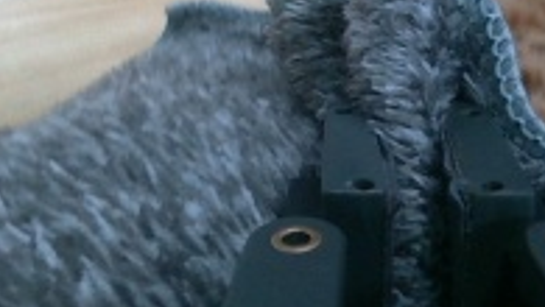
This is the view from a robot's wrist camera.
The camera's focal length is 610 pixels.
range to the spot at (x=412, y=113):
10.2 centimetres.
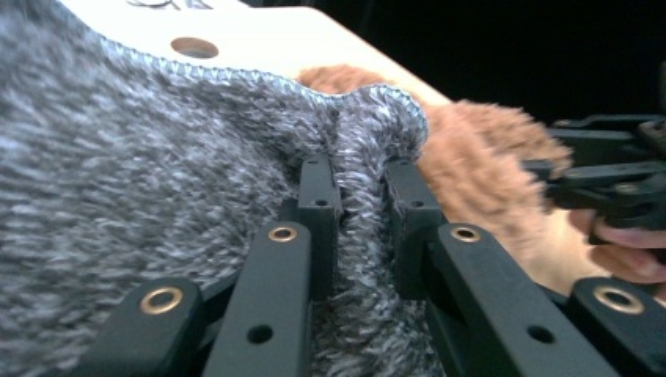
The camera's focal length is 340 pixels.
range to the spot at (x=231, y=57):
37.2 centimetres.
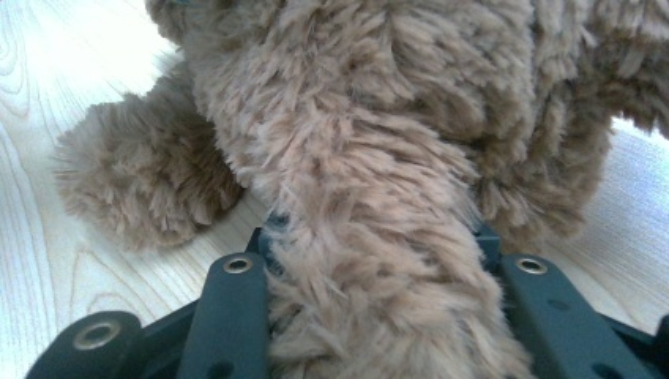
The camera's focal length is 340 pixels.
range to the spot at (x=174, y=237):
13.4 centimetres.
